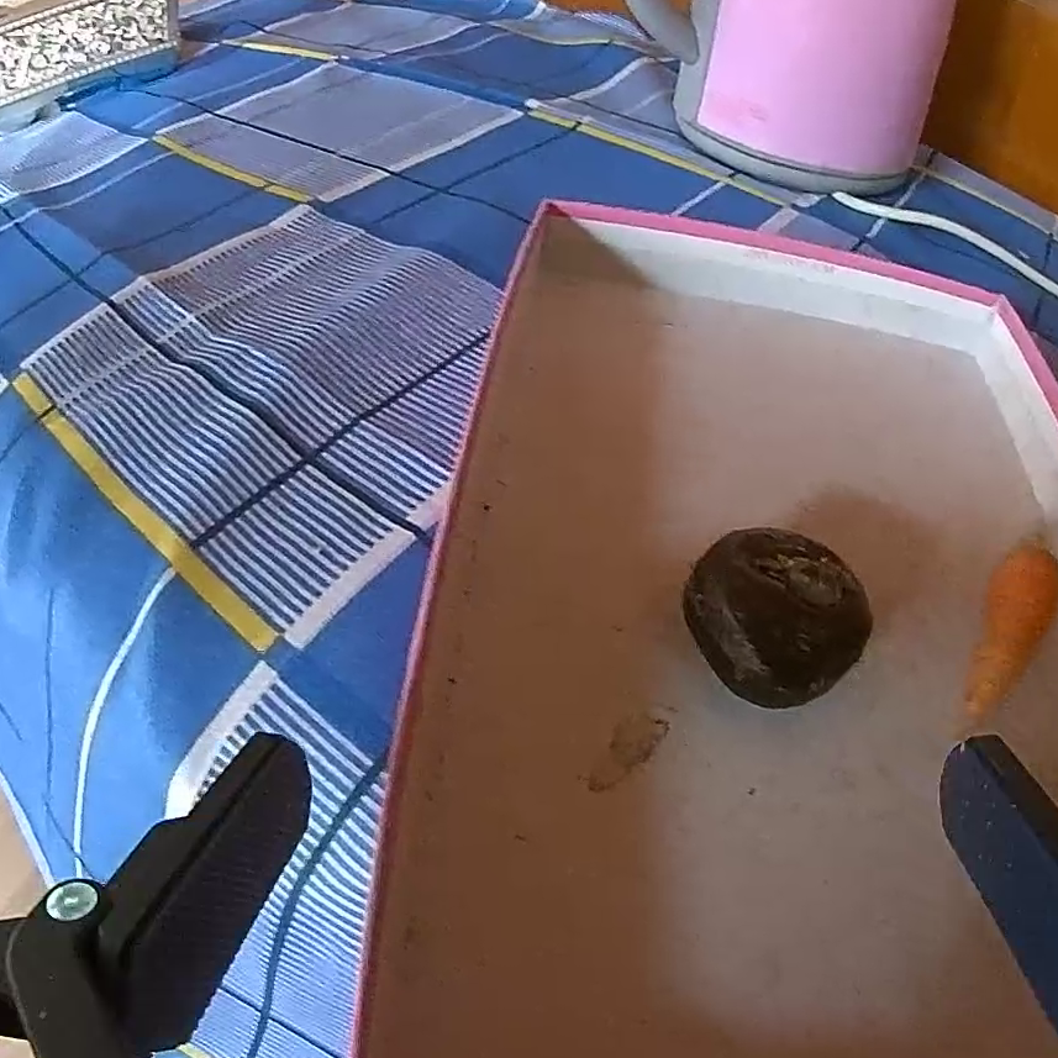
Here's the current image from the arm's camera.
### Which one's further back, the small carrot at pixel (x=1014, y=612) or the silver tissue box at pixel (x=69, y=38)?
the silver tissue box

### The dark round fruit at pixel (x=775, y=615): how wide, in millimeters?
41 mm

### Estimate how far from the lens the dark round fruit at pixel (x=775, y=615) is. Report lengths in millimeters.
159 mm

